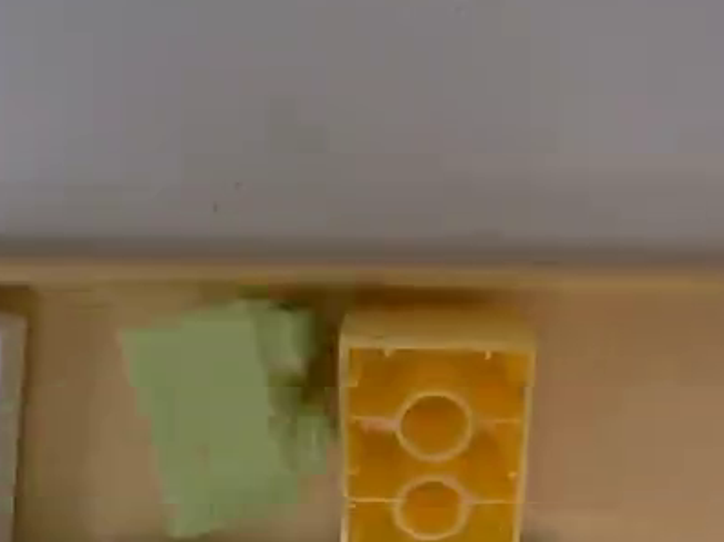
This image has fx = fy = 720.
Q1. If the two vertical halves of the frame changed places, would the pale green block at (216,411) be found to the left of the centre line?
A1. no

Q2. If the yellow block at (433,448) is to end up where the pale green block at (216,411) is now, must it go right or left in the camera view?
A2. left

